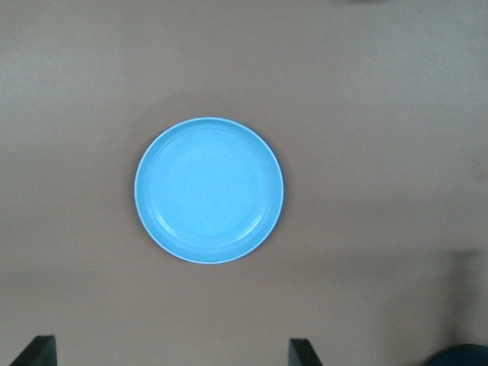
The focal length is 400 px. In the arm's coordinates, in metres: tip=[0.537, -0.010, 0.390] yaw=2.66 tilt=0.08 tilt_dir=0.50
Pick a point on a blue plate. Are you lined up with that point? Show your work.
Blue plate: pixel (210, 179)
Going straight down, the gripper lands at: (204, 196)
Error right in the picture ≈ 0.009 m
Error up in the picture ≈ 0.023 m
Picture right, in the arm's axes = (cos(yaw), sin(yaw)) = (cos(2.66), sin(2.66)) = (-0.886, 0.463)
Picture up, in the arm's axes = (-sin(yaw), cos(yaw)) = (-0.463, -0.886)
Move = error right × picture right + error up × picture up = 0.009 × (-0.886, 0.463) + 0.023 × (-0.463, -0.886) = (-0.019, -0.016) m
New position = tip + move = (0.537, -0.010) + (-0.019, -0.016) = (0.518, -0.026) m
Distance to move = √((-0.019)² + (-0.016)²) = 0.025 m
Lined up (within 0.02 m)? 0.025 ≥ 0.02, so no
